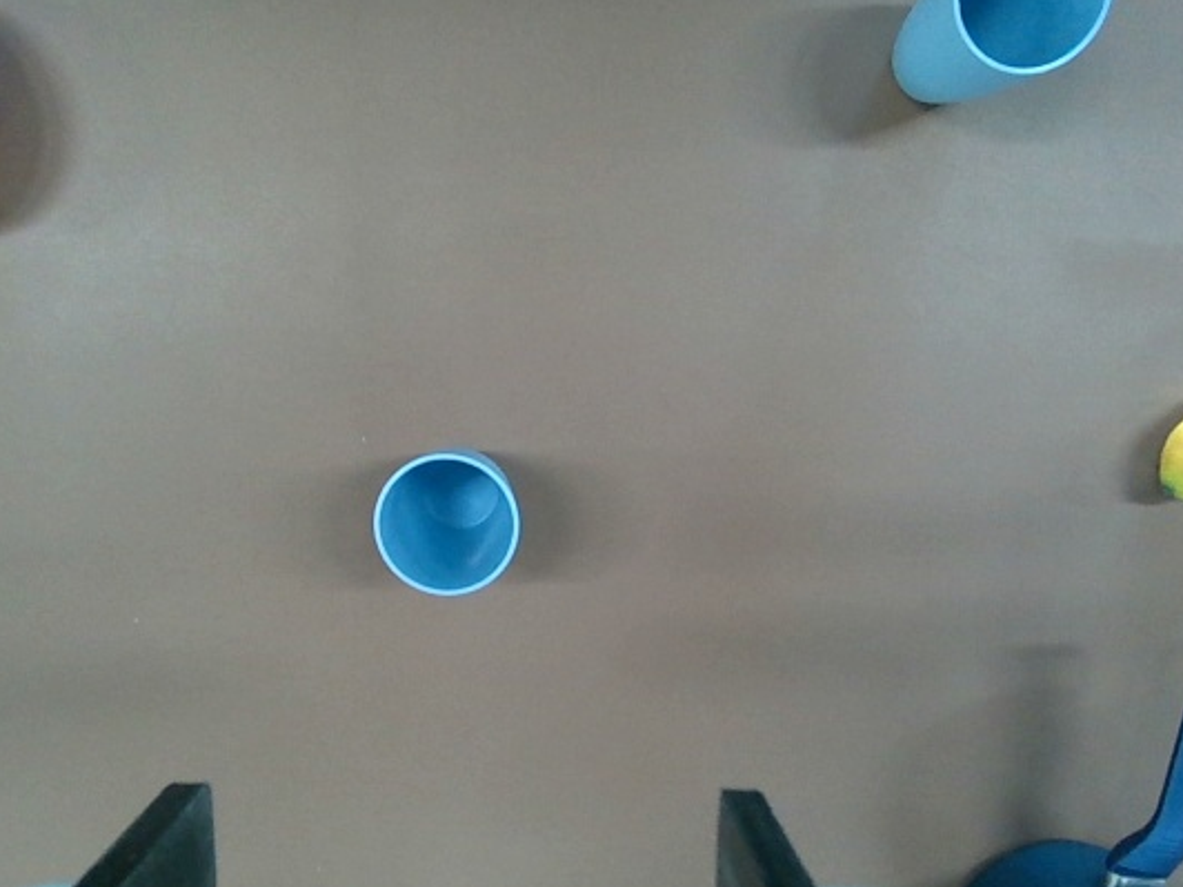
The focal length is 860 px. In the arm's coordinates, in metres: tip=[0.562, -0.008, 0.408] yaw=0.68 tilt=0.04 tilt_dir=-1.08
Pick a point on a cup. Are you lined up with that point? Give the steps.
Cup: at (448, 514)
Spot straight below the gripper: (509, 516)
Gap right in the image ≈ -0.042 m
Gap up in the image ≈ -0.012 m
Image right, in the arm's axes = (cos(yaw), sin(yaw)) = (cos(0.68), sin(0.68)) = (0.778, 0.629)
Image up, in the arm's axes = (-sin(yaw), cos(yaw)) = (-0.629, 0.778)
Move = gap right * image right + gap up * image up = -0.042 * (0.778, 0.629) + (-0.012) * (-0.629, 0.778) = (-0.025, -0.036) m
Goal = tip + move = (0.562, -0.008) + (-0.025, -0.036) = (0.537, -0.044) m
Distance to move = sqrt((-0.025)^2 + (-0.036)^2) = 0.044 m
Lined up (within 0.02 m)? 0.044 >= 0.02, so no
